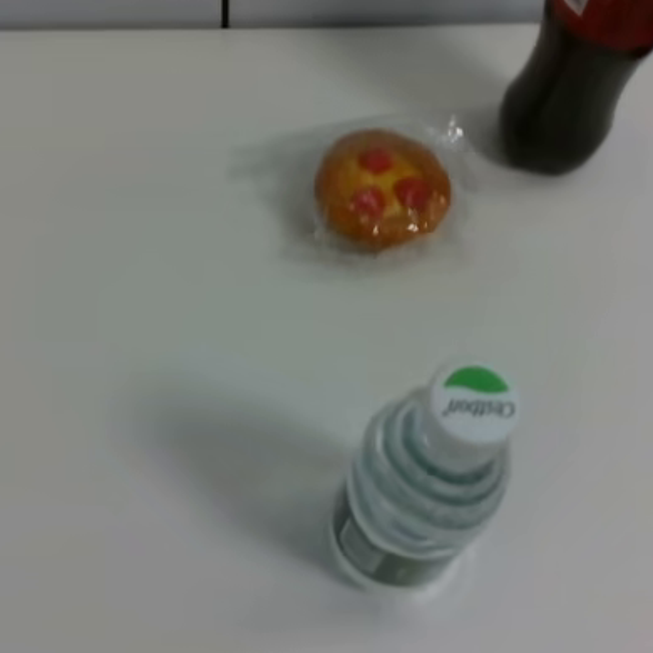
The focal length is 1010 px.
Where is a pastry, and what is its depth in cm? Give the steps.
Position in the image: (380, 181)
Endpoints: (323, 161), (441, 220)
Size in pixels = sqrt((441 - 323)^2 + (220 - 161)^2) = 132 px
Physical size: about 6.6 cm
Depth = focal length * physical size / size in pixels = 1010 * 6.6 / 132 = 50.5 cm
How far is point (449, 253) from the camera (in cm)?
53.8
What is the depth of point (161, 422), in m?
0.47
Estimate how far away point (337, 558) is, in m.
0.45
